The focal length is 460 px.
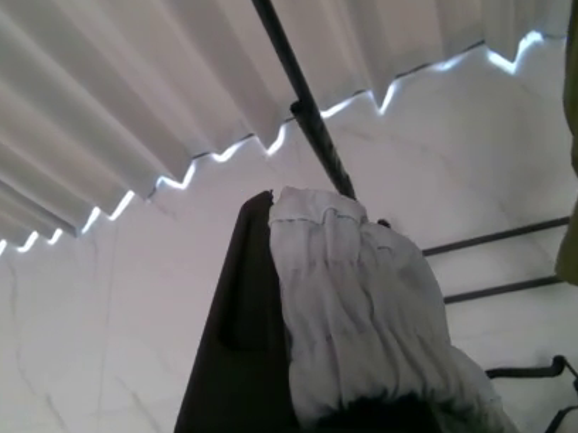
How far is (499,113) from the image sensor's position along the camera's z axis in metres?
1.41

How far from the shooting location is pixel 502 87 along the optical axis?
4.759 feet

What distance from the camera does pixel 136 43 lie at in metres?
1.25

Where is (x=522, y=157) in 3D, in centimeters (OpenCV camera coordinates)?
(62.8, -15.9, 132.2)

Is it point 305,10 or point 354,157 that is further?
point 354,157

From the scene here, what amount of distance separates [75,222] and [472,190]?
4.767 feet

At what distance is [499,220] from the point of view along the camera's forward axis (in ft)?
4.14

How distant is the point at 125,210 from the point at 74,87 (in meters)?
0.58

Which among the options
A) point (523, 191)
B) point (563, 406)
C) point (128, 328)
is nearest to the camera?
point (563, 406)

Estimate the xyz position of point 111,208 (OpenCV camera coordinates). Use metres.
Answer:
(-0.715, -0.030, 1.775)

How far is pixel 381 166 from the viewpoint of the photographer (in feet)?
4.81

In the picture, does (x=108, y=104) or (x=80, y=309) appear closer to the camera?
(x=108, y=104)

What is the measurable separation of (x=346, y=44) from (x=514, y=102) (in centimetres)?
51.8

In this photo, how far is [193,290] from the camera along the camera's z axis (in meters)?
1.49

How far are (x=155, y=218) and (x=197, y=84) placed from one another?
1.801 ft

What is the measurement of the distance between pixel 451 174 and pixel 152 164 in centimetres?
99.6

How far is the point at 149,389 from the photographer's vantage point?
1.38 metres

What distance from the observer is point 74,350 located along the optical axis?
154.3 cm

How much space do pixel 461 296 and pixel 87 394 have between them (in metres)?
1.19

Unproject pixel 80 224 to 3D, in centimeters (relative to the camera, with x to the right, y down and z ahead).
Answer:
(-86.0, 3.3, 180.2)

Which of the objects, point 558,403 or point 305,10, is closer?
point 558,403

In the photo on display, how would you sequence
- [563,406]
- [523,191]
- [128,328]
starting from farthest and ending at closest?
[128,328] → [523,191] → [563,406]

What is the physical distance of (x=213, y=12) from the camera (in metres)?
1.25
